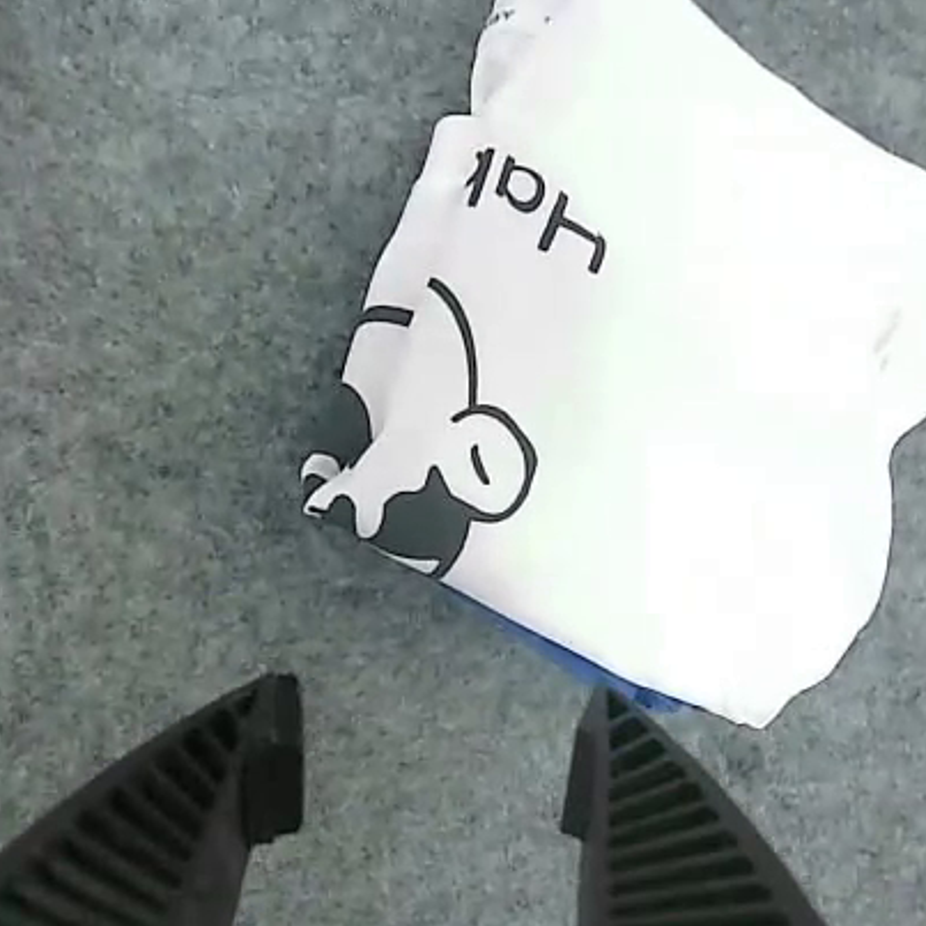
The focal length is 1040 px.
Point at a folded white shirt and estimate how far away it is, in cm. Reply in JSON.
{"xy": [699, 400], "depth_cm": 25.7}
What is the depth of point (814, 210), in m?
0.27
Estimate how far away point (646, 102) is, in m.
0.26
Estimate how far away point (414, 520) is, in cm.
23.9
